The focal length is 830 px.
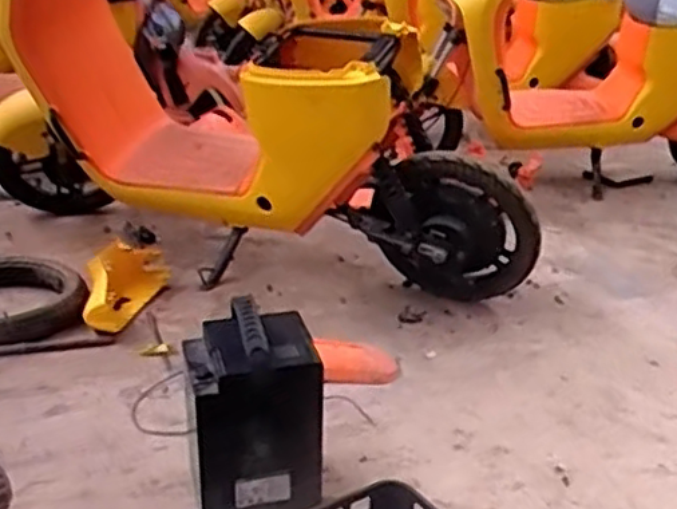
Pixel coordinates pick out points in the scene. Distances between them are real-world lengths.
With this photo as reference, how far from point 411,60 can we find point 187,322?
0.745m

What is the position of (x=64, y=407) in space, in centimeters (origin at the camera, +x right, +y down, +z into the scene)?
(-47.9, 26.8, 144.9)

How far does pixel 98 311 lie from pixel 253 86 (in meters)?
0.544

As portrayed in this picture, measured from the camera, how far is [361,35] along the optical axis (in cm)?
176.2

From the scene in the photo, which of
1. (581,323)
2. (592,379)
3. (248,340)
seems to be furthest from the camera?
(581,323)

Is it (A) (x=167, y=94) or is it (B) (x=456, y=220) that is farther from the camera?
(A) (x=167, y=94)

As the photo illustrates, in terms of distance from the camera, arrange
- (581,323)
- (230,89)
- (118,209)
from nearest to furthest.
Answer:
(581,323)
(118,209)
(230,89)

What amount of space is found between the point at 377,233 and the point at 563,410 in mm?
557

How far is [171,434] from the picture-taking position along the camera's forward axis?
1.396 meters

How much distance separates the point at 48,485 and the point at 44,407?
21.7 cm

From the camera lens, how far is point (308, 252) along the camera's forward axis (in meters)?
2.161

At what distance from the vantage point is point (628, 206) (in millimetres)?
2812

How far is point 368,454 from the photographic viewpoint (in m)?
1.413

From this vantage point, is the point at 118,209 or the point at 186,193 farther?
the point at 118,209

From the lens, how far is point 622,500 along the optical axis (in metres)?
1.364

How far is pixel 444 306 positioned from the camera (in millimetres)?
1952

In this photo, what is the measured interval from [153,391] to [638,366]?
1017 mm

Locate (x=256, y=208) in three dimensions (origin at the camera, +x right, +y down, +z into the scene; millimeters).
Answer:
(-185, -103, 1867)

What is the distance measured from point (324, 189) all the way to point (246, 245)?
342 millimetres

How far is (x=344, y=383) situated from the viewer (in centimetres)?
157.1

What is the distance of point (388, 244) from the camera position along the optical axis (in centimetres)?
186.3

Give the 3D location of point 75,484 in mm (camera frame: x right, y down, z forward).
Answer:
(-408, 356, 1281)

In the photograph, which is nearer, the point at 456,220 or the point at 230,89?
the point at 456,220
